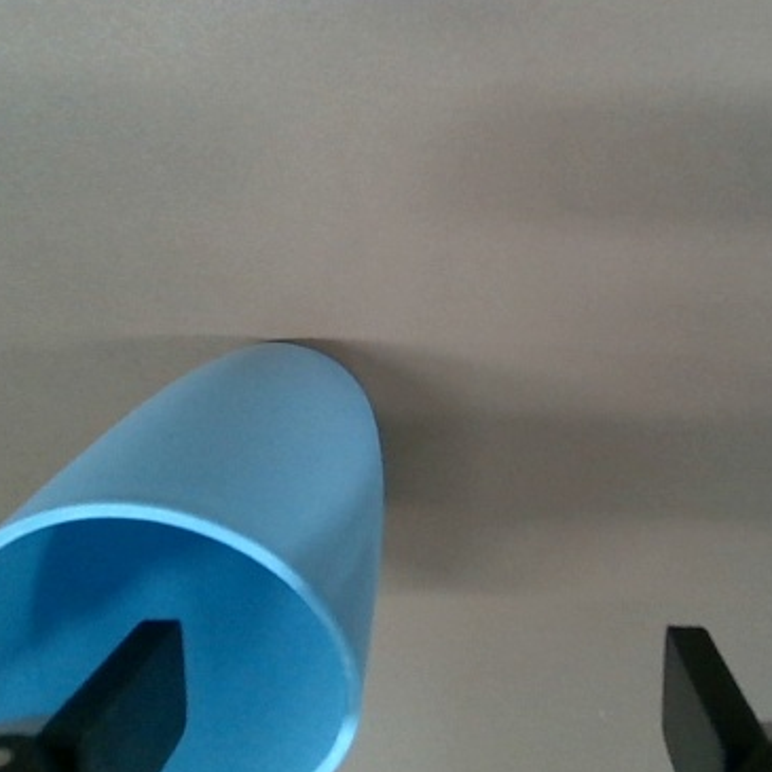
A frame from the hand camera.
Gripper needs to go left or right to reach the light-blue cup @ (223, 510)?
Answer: Left.
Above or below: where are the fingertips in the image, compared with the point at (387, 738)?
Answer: Above.
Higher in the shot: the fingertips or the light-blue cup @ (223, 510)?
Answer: The light-blue cup @ (223, 510).
